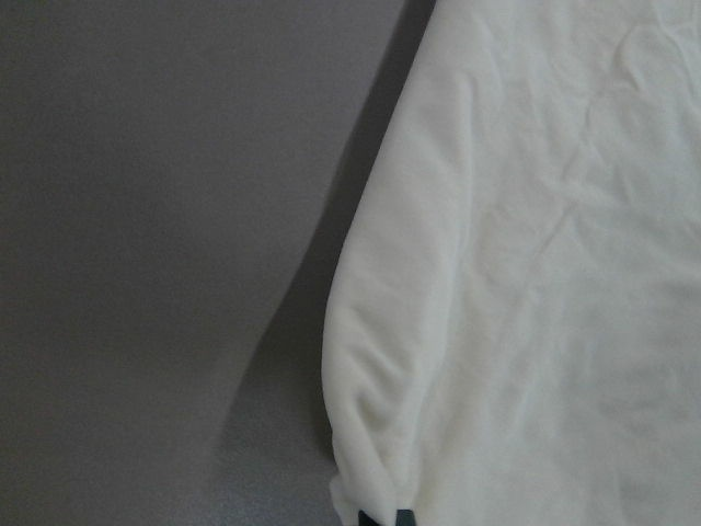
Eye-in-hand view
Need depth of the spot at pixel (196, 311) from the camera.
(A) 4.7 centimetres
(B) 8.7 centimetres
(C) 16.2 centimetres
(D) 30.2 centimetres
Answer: (C)
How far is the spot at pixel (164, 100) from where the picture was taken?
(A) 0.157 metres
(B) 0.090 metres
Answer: (A)
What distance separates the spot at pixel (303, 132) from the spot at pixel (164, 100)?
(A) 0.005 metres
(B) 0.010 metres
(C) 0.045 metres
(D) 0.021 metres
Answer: (C)
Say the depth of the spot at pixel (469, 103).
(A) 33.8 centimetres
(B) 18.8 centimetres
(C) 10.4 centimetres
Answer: (B)
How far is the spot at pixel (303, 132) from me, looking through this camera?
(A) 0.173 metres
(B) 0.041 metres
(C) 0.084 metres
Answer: (A)
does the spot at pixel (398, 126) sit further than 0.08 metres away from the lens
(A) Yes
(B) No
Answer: (A)
